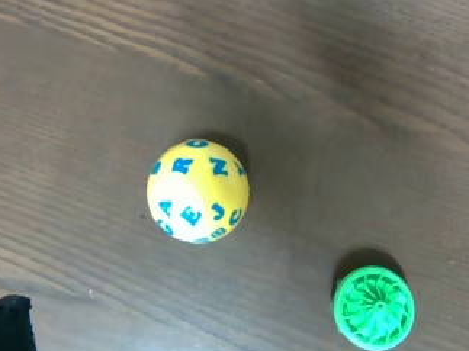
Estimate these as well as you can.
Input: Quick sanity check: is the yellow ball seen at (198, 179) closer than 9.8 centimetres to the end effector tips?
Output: No
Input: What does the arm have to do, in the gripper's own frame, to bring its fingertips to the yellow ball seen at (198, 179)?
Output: Left 3.1 centimetres, then down 6.4 centimetres, then forward 17.5 centimetres
